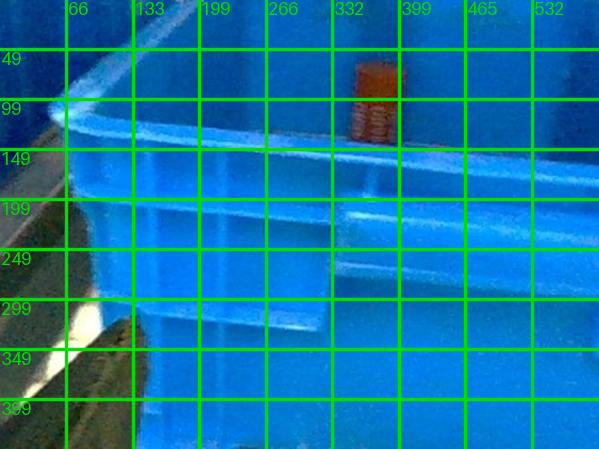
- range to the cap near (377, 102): 62.7 cm
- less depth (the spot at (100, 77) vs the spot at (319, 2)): the spot at (100, 77)
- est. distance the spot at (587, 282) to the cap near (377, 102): 40.3 cm
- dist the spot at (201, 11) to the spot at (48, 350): 23.3 cm
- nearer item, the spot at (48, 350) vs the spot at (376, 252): the spot at (376, 252)
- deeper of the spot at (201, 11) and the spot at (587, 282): the spot at (201, 11)
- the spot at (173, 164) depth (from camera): 25.6 cm
